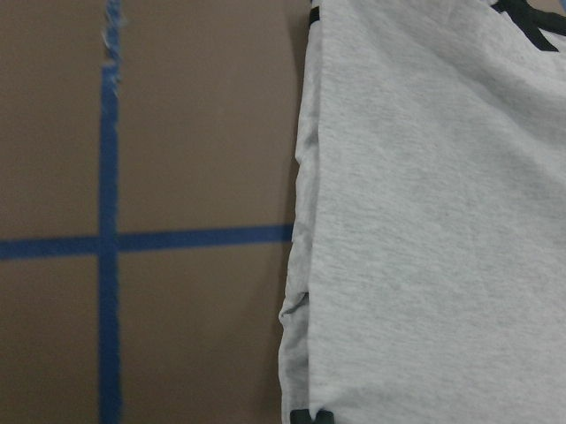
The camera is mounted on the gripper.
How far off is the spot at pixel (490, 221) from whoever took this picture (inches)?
~10.1 in

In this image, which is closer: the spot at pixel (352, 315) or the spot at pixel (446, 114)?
the spot at pixel (352, 315)

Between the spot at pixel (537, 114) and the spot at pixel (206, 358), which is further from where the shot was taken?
the spot at pixel (537, 114)

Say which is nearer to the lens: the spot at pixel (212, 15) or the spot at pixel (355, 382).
the spot at pixel (355, 382)

